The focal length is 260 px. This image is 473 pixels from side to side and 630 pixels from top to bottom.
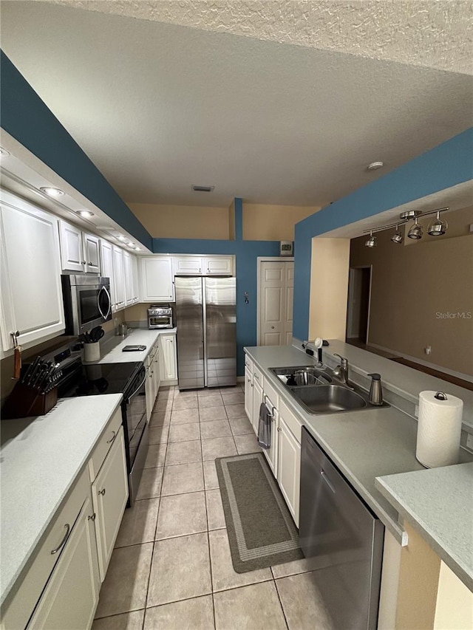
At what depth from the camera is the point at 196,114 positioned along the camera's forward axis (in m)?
1.85

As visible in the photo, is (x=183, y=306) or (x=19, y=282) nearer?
(x=19, y=282)

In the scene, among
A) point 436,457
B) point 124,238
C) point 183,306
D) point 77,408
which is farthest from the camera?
point 183,306

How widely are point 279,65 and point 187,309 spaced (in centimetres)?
285

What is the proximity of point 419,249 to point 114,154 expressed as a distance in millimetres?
5616

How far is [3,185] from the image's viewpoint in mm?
1192

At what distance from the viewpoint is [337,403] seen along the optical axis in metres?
1.97

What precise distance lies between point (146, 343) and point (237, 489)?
1.97 metres

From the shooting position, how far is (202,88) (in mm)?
1598

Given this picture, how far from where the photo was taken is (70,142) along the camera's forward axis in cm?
131

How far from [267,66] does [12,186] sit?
147cm

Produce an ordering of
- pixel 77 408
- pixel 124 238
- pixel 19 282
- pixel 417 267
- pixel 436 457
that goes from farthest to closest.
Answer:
pixel 417 267 > pixel 124 238 > pixel 77 408 > pixel 19 282 > pixel 436 457

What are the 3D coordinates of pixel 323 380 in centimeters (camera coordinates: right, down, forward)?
(71, 54, 212)

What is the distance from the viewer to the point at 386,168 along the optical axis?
109 inches

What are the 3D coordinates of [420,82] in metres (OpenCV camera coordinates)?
(1.08, -1.37, 1.52)

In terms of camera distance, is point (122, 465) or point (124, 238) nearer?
point (122, 465)

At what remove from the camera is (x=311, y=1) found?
0.64 m

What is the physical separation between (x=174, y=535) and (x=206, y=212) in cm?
423

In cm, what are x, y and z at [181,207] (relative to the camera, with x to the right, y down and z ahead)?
(-93, -180, 434)

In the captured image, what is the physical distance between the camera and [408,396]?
1.52 m

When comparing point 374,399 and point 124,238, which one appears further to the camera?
point 124,238

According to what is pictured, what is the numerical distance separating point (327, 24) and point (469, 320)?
17.0 feet

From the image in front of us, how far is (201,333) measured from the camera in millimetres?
3869
